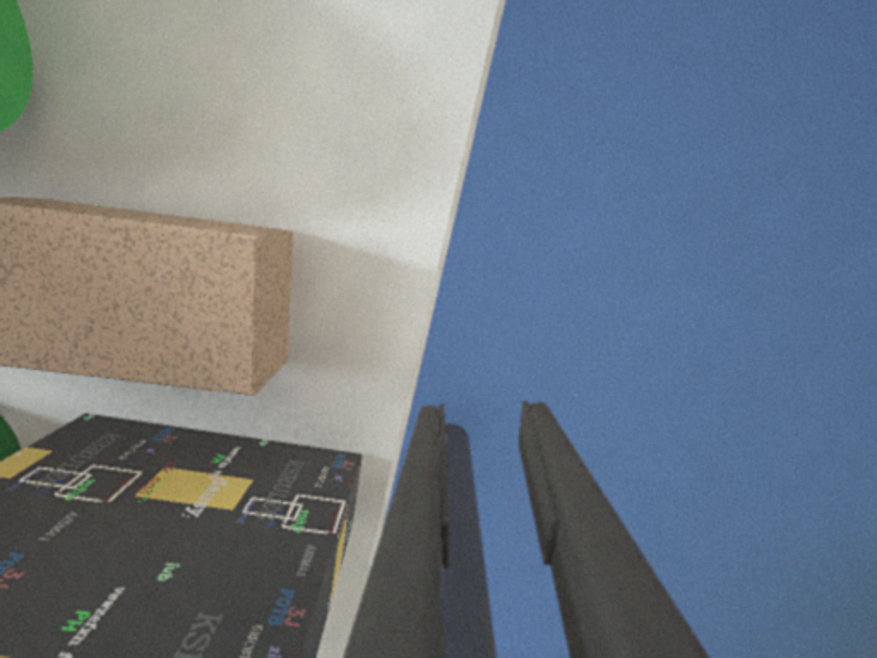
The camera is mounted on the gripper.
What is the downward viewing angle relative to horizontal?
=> 75 deg.
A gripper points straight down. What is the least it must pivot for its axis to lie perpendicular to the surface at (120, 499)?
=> 90 deg.
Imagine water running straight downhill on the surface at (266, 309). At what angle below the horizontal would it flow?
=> 90 deg.
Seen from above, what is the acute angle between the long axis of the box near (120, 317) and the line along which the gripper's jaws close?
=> 9 deg.
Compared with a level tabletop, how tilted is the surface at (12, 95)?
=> 90 deg.
